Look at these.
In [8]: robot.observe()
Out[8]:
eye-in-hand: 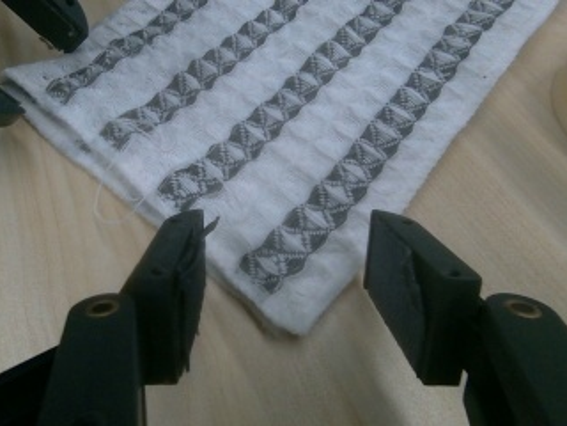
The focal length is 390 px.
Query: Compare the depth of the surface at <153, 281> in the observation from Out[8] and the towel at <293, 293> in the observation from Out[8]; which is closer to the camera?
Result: surface at <153, 281> in the observation from Out[8]
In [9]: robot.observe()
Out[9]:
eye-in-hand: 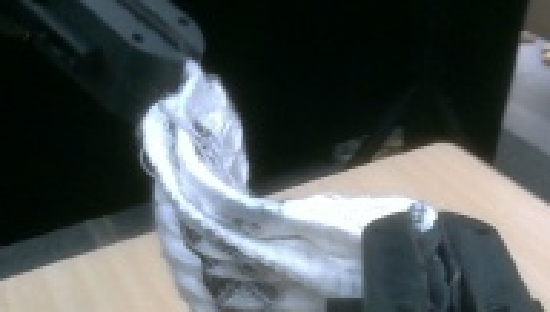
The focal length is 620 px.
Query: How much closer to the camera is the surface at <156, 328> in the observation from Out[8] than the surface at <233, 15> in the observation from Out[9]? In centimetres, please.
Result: 125.9
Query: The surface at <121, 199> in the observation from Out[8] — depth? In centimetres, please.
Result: 12.6
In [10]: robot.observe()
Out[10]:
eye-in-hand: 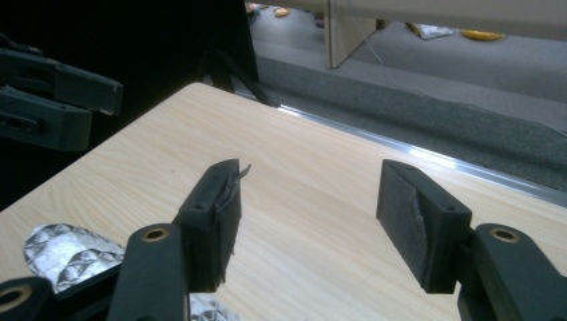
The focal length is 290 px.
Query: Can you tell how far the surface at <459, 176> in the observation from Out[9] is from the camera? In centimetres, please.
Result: 70.8
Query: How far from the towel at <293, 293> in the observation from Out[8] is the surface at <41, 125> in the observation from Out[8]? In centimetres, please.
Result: 11.1
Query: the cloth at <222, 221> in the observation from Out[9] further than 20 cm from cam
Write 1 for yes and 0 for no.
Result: 0
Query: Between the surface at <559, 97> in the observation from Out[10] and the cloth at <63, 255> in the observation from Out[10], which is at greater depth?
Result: surface at <559, 97> in the observation from Out[10]
